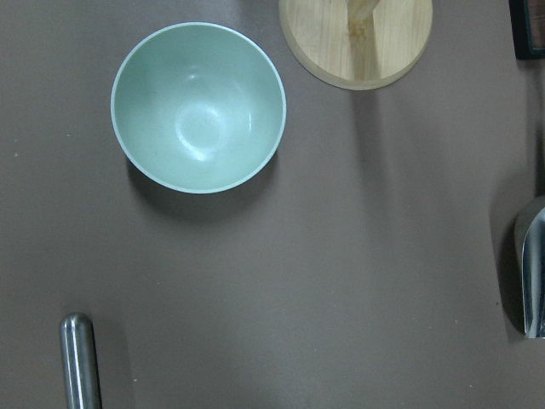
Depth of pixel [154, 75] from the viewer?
325 millimetres
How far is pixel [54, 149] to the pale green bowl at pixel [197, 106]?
131 millimetres
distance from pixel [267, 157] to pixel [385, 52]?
164 millimetres
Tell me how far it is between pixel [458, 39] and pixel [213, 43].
244 millimetres
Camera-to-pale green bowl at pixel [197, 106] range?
350 millimetres
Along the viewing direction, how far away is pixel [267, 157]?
308 millimetres
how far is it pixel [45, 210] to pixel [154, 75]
151 millimetres
